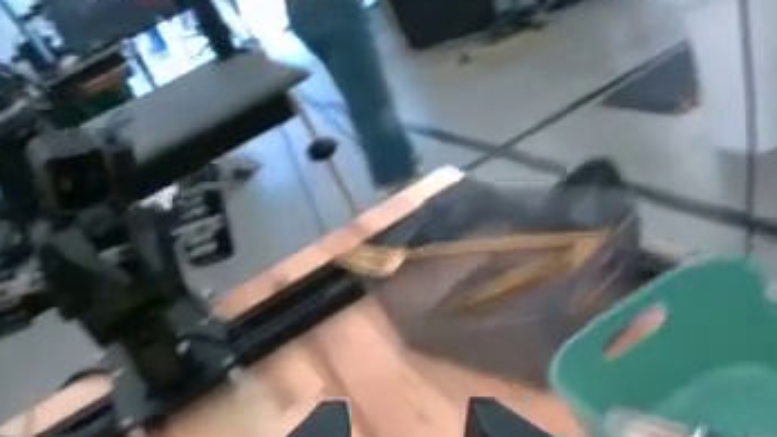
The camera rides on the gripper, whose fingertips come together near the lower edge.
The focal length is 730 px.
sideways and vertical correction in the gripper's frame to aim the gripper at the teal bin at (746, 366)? Go 0.234 m to the right and 0.136 m down.
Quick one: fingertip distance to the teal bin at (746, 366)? It measures 0.405 m.
